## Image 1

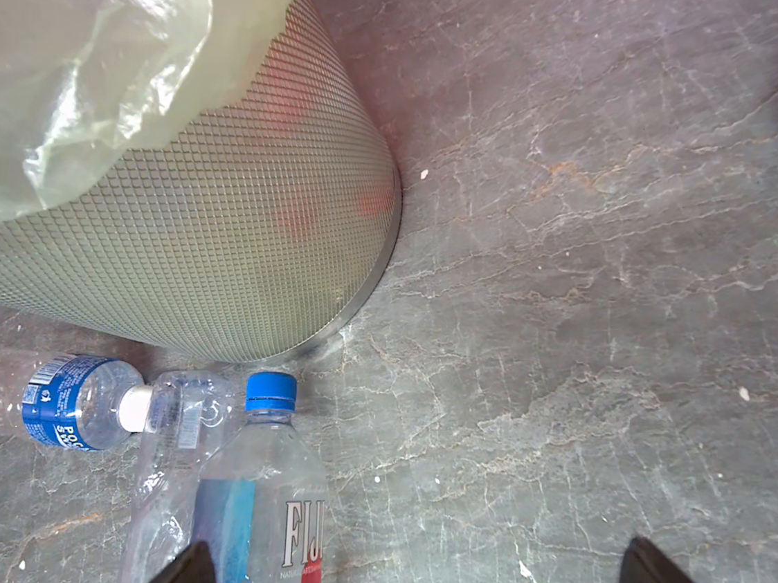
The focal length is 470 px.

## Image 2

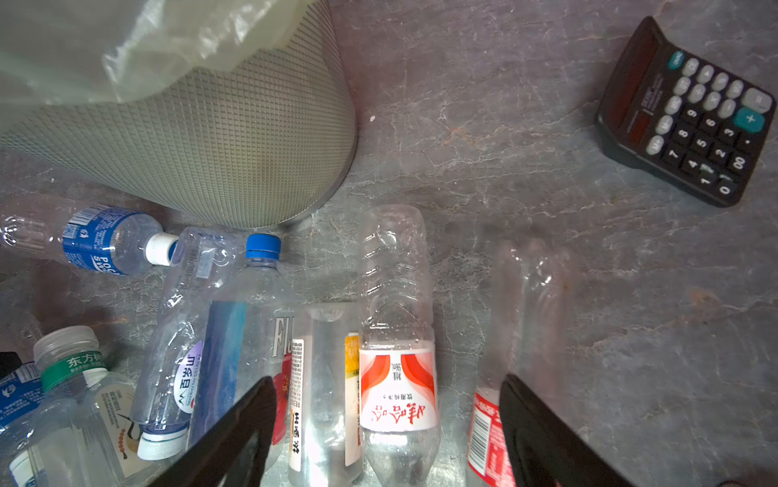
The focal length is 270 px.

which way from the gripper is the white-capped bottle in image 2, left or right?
left
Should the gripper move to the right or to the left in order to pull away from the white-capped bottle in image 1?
right
